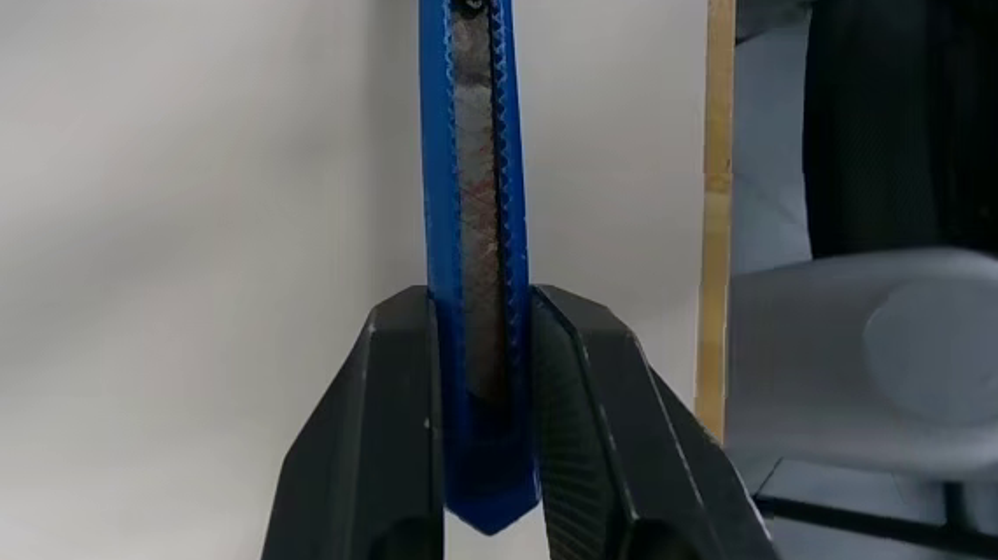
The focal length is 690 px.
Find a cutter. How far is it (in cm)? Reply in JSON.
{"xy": [470, 168], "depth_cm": 9.6}
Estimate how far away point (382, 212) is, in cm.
11.3
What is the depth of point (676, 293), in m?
0.12
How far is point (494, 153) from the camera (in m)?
0.10
